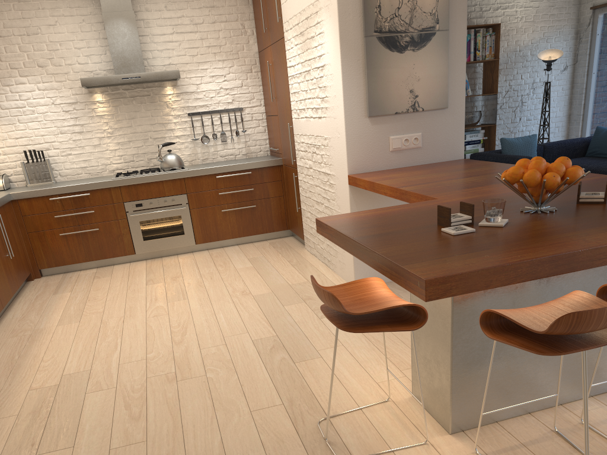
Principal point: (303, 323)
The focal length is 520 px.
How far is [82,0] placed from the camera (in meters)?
5.33

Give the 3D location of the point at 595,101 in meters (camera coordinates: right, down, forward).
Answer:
(4.30, -3.28, 7.62)

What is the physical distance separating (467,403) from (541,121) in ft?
23.6

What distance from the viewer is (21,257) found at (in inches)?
207

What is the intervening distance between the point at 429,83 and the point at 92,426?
3294 mm

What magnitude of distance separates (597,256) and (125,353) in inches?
113

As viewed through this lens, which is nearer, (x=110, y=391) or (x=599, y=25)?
(x=110, y=391)

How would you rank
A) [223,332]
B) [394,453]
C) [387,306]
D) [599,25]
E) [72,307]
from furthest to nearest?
1. [599,25]
2. [72,307]
3. [223,332]
4. [394,453]
5. [387,306]

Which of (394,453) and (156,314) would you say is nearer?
(394,453)

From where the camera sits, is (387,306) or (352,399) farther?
(352,399)

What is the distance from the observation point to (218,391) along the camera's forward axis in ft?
9.57

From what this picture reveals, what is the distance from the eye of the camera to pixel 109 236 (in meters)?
5.64

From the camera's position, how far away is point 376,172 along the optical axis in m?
3.94

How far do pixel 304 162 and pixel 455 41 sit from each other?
1713 mm

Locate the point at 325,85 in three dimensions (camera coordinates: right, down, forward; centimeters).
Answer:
(17, -187, 404)

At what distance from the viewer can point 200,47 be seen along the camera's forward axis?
577 centimetres

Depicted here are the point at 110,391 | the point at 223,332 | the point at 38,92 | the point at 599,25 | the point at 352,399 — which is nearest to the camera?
the point at 352,399

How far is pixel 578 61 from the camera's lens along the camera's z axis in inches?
301

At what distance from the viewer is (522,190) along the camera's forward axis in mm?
2229

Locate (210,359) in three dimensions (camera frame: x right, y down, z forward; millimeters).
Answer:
(-598, 232, 3309)

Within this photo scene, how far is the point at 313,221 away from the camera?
5110mm

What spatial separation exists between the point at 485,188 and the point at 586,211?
772 mm

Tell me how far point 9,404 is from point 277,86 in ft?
13.4
